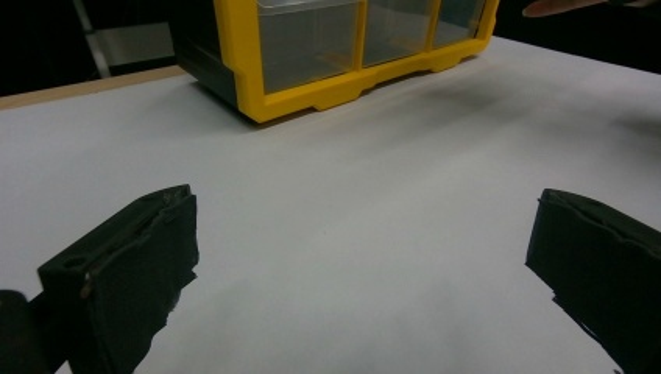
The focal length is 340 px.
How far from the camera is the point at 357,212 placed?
0.218m

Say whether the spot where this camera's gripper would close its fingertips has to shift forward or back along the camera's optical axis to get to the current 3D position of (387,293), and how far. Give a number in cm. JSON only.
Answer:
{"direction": "forward", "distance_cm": 5.8}

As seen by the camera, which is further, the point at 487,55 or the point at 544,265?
the point at 487,55

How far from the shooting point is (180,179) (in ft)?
0.778

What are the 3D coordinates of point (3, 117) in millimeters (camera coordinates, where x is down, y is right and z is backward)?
(-61, -286, -295)

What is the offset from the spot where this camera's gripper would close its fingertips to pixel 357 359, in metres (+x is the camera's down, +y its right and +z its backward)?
(0.066, 0.002, -0.031)

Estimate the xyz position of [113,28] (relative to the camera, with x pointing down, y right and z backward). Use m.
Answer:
(-0.710, -0.973, -1.500)

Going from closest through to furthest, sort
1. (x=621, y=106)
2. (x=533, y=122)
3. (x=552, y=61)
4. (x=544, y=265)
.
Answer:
(x=544, y=265)
(x=533, y=122)
(x=621, y=106)
(x=552, y=61)

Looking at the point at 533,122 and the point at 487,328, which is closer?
the point at 487,328

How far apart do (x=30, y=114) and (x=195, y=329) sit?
11.34 inches

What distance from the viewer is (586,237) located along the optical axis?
7.2 centimetres

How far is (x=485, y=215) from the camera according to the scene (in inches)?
8.68

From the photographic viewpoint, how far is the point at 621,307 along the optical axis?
2.60 inches

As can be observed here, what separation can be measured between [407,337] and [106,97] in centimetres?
35.4

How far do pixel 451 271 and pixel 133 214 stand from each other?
16.0 cm

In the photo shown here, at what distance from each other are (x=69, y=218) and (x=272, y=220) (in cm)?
12.2

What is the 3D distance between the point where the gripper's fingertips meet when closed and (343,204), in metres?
0.110

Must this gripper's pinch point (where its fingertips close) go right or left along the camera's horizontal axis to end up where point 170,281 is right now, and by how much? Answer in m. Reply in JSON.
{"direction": "left", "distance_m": 0.045}

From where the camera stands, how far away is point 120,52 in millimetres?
1549

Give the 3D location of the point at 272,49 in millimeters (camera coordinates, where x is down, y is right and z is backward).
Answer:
(-113, -48, -276)

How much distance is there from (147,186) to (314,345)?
16.0cm

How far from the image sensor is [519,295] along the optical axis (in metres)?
0.173

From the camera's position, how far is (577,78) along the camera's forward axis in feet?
1.444

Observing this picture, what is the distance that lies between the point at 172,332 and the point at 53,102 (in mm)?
298

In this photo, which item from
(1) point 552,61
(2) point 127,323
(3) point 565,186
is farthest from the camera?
(1) point 552,61

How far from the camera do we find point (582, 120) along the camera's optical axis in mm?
341

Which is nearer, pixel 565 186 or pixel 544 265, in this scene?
pixel 544 265
